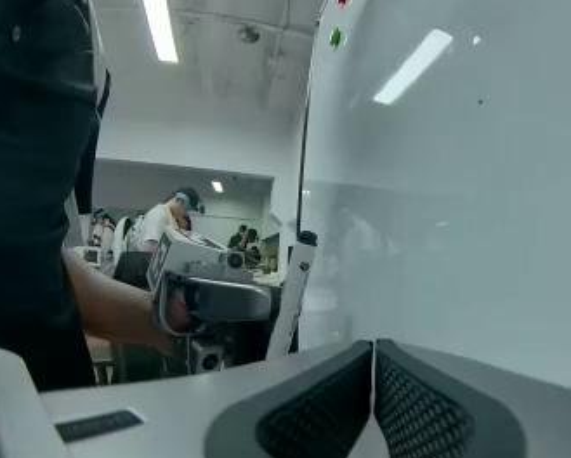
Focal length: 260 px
Input: What's the z-distance of the point at (176, 351) from the camera, in inches?
Output: 10.5 inches.
Input: Estimate depth: the point at (238, 344). Report lengths in inches.
Output: 9.7 inches.
Input: Which sits further from the lens, the point at (191, 313) or the point at (465, 160)?
Output: The point at (191, 313).
Input: Distance to the point at (318, 101) exceeds distance to the point at (370, 318) by how much, in inches?
Output: 9.2 inches.
